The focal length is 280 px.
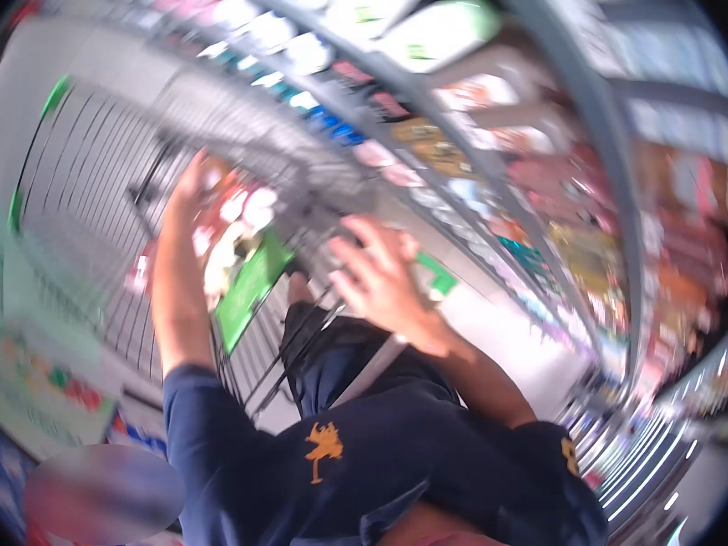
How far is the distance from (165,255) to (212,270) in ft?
0.915

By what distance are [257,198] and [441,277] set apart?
0.404 m

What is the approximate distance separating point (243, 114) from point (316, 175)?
41.5 centimetres

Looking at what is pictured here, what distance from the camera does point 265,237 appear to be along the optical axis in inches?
23.62

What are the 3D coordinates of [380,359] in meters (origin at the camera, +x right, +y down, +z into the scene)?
(0.025, 0.126, 0.398)

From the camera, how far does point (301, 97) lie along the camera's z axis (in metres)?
0.714

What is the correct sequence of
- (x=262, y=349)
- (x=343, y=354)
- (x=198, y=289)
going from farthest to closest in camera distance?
(x=262, y=349) > (x=343, y=354) > (x=198, y=289)

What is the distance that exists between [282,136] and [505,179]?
0.840 meters

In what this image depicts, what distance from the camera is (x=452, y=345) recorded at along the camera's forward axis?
34.2 cm

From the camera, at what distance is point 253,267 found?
0.589 metres

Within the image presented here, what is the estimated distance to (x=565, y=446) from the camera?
0.225 m

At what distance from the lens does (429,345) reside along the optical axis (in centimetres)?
34.4

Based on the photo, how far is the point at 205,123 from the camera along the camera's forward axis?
86.1cm

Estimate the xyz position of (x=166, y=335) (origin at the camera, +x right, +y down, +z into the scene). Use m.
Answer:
(-0.223, 0.071, 0.254)

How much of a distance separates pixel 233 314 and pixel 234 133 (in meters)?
0.794

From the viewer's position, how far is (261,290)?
53.0cm

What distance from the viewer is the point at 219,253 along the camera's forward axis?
22.80 inches

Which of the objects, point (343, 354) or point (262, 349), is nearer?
point (343, 354)

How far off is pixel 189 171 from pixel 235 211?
4.93 inches

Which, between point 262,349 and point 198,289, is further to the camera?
point 262,349

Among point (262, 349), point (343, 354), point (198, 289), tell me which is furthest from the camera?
point (262, 349)

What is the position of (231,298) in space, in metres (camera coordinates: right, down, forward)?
(-0.309, 0.059, 0.600)
